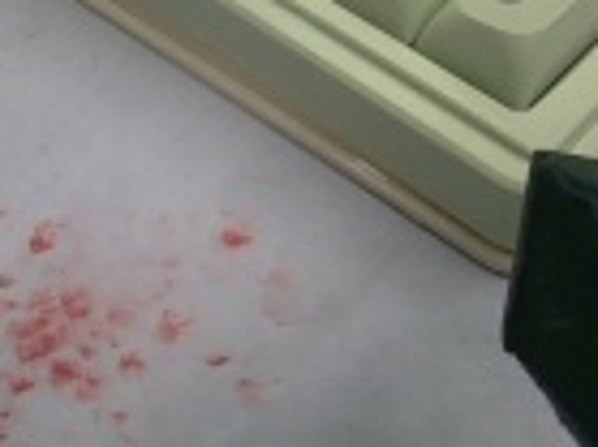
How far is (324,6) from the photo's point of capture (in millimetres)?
138

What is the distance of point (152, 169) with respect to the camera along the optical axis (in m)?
0.16

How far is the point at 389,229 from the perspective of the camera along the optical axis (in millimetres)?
146

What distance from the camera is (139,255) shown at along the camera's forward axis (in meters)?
0.15

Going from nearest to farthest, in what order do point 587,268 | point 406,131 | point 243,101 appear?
point 587,268, point 406,131, point 243,101

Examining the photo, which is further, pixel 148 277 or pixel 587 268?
pixel 148 277

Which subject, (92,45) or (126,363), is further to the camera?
(92,45)

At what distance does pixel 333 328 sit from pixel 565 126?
0.04 metres

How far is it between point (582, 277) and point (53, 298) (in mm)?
81

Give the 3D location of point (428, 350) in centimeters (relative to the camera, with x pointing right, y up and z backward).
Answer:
(1.8, -1.8, -13.5)

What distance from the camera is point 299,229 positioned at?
0.15 m

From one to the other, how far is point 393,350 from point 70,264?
2.07 inches

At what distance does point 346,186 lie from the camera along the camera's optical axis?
0.495ft

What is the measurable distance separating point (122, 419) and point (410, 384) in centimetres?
4.1

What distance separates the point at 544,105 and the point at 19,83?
0.09 metres

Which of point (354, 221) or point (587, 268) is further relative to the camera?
point (354, 221)

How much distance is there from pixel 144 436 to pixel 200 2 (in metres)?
0.07

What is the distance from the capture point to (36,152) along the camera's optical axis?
160 millimetres

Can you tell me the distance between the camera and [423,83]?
0.13 metres

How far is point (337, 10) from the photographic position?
0.452ft

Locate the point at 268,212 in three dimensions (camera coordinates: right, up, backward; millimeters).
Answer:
(-5, 2, -150)

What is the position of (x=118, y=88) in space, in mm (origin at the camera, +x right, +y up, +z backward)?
(-33, 24, -167)

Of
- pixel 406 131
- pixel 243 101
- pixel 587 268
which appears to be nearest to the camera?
pixel 587 268
